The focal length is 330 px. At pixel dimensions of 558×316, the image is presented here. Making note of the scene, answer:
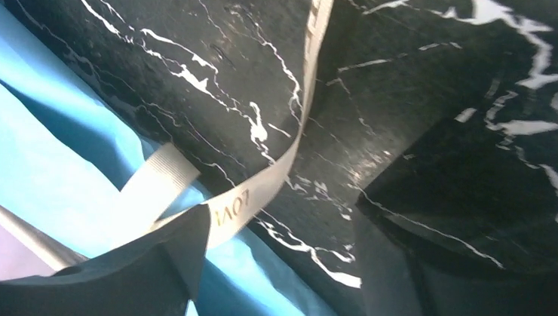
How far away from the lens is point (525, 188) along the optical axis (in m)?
0.105

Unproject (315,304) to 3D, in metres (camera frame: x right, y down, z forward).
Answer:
(0.024, 0.095, 0.208)

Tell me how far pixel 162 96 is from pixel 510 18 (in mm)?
154

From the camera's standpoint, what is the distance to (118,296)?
6.6 cm

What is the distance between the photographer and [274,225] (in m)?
0.196

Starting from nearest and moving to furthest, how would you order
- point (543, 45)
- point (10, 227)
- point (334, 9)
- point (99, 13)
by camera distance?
point (543, 45)
point (334, 9)
point (99, 13)
point (10, 227)

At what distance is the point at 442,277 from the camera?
0.063 m

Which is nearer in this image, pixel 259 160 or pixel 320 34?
pixel 320 34

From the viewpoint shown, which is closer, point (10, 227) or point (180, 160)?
point (180, 160)

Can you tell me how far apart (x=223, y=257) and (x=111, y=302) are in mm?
137

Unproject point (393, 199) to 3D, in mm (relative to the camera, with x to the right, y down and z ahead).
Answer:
(49, 18, 137)

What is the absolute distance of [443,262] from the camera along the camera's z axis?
0.247ft

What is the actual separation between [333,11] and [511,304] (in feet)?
0.299

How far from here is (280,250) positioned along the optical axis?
0.688ft

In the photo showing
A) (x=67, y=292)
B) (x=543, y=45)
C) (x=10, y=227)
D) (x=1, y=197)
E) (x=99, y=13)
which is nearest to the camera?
(x=67, y=292)

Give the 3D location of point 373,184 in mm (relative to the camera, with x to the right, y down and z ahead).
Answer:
(40, 11, 138)

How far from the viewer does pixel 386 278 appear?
9.7cm

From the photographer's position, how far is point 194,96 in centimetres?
16.3

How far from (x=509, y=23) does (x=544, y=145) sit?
0.038m

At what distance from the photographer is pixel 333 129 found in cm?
13.2

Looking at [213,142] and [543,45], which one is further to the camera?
[213,142]

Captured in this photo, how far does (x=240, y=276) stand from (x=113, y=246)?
9.9cm

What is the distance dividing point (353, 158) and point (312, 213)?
0.048 m
